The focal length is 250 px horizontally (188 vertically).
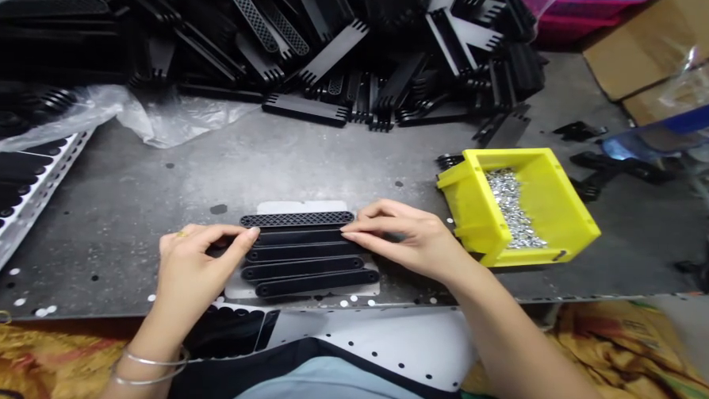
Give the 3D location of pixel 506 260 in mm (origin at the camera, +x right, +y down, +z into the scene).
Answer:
(167, 93, 345)

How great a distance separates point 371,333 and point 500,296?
0.655ft

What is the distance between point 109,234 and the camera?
24.4 cm

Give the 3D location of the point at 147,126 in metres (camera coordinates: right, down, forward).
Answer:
(-0.286, -0.134, 0.290)

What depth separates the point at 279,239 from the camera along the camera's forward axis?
276 millimetres

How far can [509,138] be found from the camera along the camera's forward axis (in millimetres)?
428

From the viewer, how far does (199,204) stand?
0.291 m

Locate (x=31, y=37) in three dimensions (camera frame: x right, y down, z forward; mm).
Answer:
(-427, -288, 235)

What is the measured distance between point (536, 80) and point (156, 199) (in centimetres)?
59.0

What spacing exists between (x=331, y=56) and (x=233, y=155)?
24.0cm

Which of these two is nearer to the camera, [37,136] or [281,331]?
[37,136]

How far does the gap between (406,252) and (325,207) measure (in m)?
0.126

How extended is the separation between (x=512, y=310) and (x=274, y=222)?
10.14 inches

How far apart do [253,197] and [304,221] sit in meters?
0.089

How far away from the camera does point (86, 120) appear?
8.23 inches

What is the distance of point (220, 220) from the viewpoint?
0.294 meters

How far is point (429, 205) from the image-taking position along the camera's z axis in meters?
0.394

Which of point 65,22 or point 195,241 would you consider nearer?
point 195,241

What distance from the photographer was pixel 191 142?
31.6 cm

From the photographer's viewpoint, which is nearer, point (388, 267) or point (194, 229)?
point (194, 229)

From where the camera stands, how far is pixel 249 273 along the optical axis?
0.820 ft
